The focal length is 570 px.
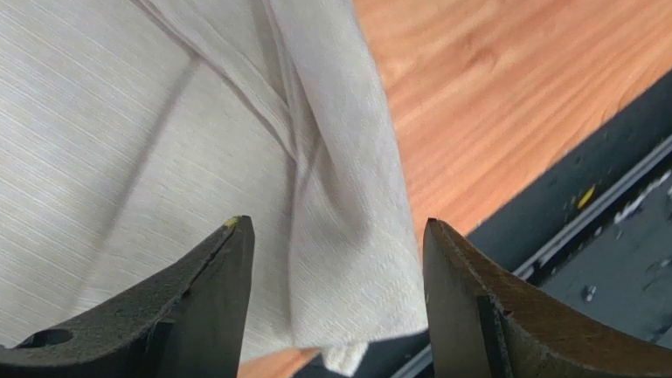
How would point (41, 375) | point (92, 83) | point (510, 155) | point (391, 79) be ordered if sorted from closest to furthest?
point (41, 375) < point (92, 83) < point (391, 79) < point (510, 155)

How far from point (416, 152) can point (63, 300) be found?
0.448 ft

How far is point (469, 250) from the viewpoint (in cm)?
12.1

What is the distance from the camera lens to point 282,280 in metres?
0.210

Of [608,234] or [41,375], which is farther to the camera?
[608,234]

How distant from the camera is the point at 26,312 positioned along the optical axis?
0.596 ft

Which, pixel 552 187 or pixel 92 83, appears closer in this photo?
pixel 92 83

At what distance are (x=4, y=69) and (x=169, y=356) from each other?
139 mm

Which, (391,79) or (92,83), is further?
(391,79)

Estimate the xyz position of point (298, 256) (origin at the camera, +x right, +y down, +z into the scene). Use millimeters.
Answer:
(-14, 25, 211)

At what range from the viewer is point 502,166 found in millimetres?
240

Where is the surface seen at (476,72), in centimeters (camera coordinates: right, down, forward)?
(5.8, -4.9, 23.3)

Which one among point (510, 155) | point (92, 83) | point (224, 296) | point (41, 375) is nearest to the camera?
point (41, 375)

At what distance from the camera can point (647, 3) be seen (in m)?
0.263

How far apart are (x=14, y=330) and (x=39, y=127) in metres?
0.065

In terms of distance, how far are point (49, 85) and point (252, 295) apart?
9.8 centimetres

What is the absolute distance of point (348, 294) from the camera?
0.703 ft

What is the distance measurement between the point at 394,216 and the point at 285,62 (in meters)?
0.070

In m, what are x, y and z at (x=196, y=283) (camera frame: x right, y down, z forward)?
(-0.024, 0.016, 0.099)

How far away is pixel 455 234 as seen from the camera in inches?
5.17

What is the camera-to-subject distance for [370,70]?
21.2cm

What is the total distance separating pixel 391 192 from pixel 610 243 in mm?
116

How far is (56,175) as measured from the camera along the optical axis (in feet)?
0.597
